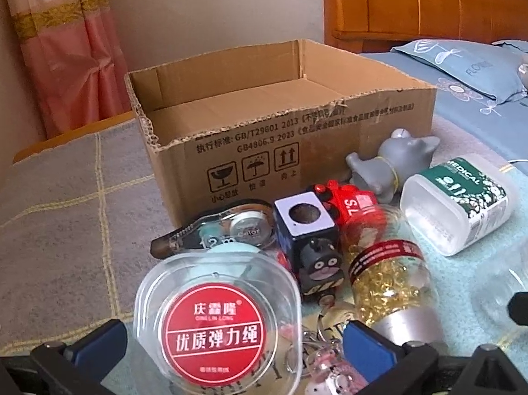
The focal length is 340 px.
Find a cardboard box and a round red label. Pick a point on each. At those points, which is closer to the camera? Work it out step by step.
Cardboard box: at (267, 121), depth ≈ 20.4 cm
Round red label: at (213, 330), depth ≈ 13.5 cm
Depths: 13.5 < 20.4
Closer: round red label
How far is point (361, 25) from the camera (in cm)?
87.6
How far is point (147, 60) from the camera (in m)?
0.94
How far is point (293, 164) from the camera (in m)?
0.24
